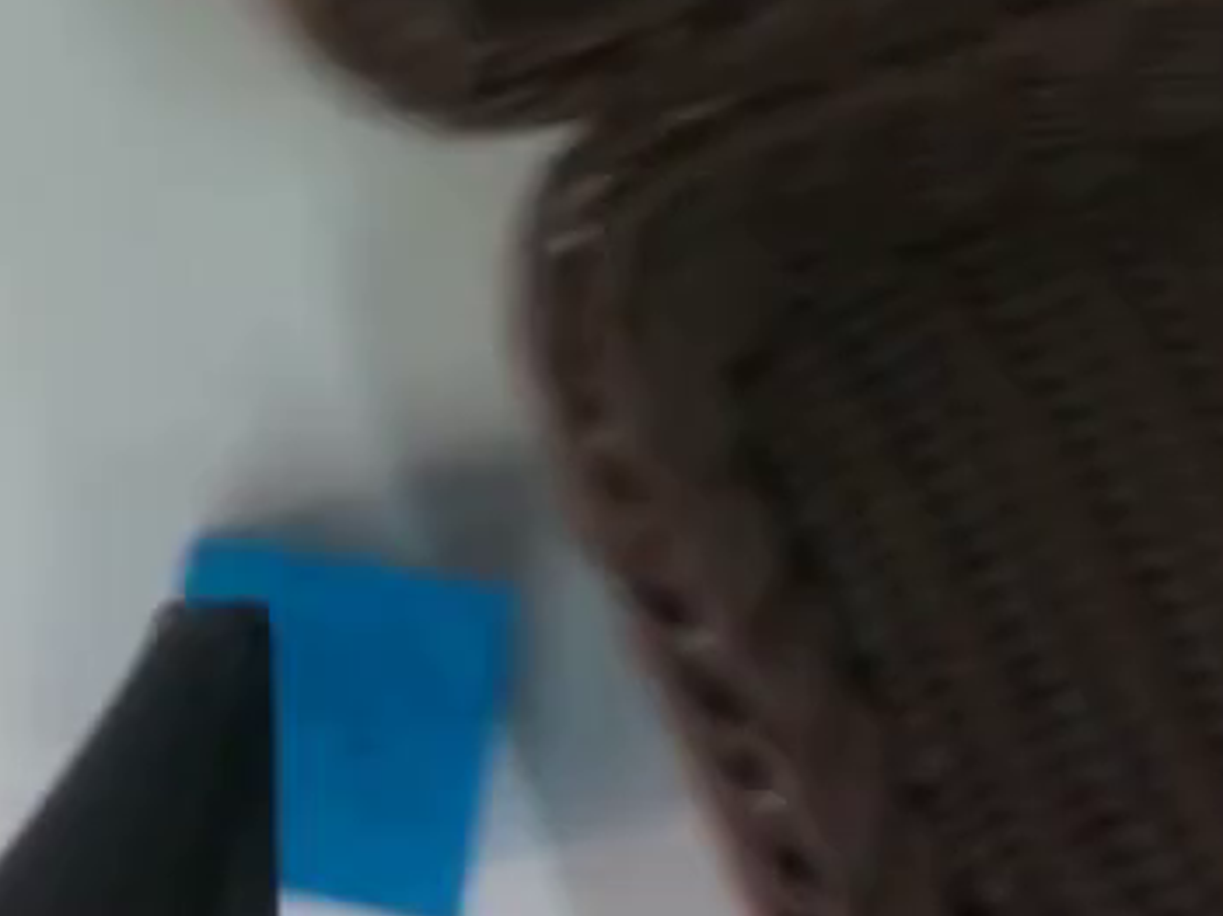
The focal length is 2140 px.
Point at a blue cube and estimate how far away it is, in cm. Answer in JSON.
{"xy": [389, 659], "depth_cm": 31.3}
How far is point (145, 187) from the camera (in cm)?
37.3
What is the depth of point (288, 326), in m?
0.37
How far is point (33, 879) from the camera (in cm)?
10.5
